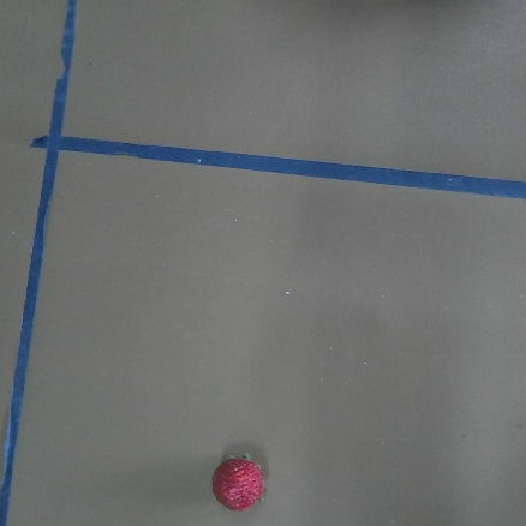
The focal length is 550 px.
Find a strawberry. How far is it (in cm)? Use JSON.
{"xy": [237, 479], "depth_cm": 34.0}
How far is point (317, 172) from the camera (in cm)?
35.6
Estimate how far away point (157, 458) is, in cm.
37.6
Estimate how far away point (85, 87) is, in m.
0.392
